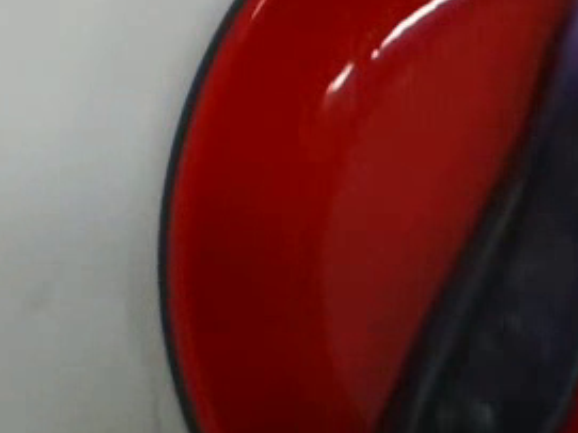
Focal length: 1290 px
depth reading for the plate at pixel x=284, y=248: 34.6 cm
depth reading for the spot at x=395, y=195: 34.6 cm
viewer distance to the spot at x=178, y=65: 37.2 cm
